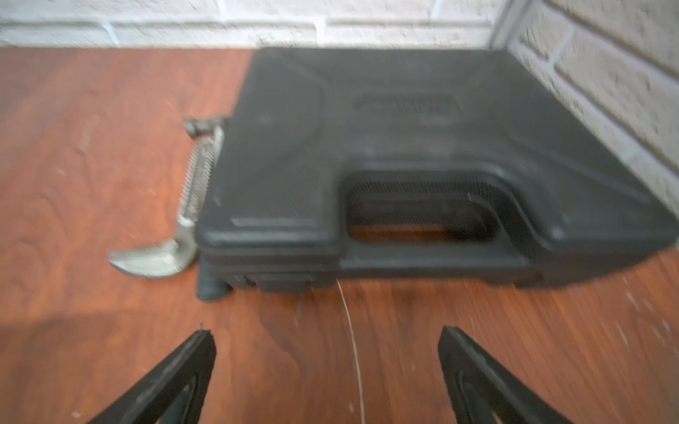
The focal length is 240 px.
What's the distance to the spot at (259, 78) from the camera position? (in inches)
6.4
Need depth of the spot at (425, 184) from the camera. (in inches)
5.0
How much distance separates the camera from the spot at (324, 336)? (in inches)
5.4
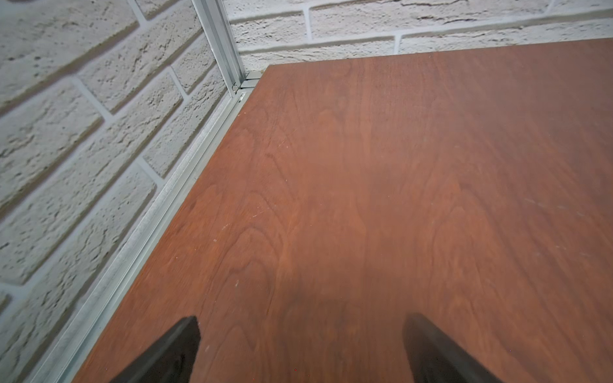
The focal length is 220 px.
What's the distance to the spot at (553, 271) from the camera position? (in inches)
5.7
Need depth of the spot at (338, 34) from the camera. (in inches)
14.3
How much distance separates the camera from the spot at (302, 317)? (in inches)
5.9
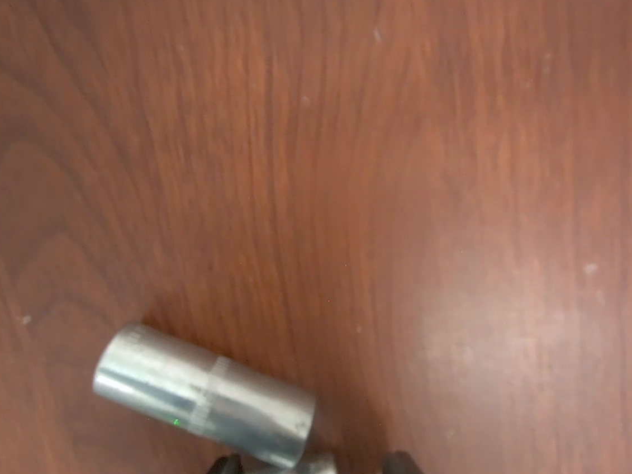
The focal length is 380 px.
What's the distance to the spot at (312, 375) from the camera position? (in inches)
3.8
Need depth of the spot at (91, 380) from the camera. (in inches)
3.9
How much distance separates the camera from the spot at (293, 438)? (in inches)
3.3
